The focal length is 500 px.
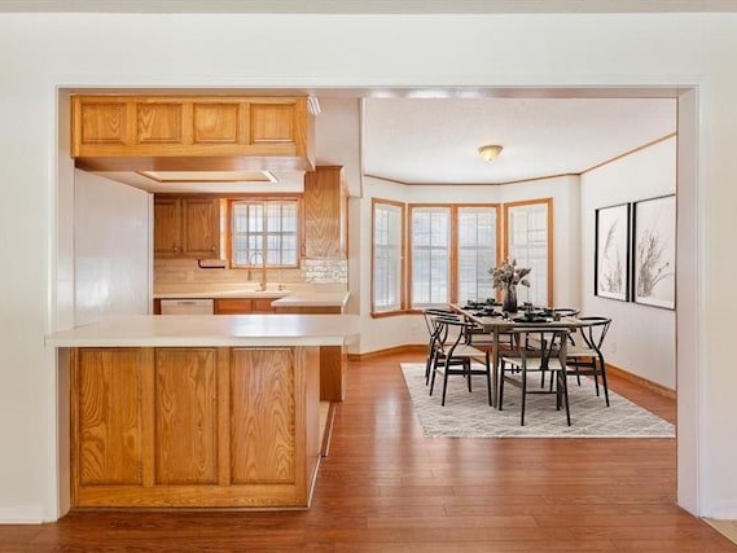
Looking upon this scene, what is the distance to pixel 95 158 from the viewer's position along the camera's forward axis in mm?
2627

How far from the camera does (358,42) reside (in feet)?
8.07

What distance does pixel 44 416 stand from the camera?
247 centimetres

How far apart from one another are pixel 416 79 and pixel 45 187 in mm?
1894

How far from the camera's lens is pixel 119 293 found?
3.32 m

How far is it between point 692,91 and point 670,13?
0.39m

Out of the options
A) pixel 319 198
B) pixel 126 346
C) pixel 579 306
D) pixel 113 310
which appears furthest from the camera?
pixel 579 306

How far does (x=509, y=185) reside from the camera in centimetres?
750

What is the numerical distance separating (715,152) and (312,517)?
2.69 m

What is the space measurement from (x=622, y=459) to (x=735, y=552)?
107 cm

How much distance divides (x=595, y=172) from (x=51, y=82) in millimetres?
5885

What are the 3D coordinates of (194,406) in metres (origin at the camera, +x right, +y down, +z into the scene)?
(-0.89, 0.66, 2.58)

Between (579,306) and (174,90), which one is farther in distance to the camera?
(579,306)

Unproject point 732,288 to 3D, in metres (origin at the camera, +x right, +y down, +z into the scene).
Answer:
(1.80, 0.06, 2.49)

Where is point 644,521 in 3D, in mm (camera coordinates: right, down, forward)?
(1352, 1199, 2463)

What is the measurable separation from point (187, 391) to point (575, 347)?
11.8ft

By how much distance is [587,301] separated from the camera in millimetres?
6601

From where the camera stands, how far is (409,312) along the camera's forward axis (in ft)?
24.8

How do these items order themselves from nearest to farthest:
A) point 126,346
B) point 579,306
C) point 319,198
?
point 126,346 → point 319,198 → point 579,306

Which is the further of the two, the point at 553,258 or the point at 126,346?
the point at 553,258

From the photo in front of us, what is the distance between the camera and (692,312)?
2.53 meters

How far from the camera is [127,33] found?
2.47m

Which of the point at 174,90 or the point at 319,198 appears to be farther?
the point at 319,198
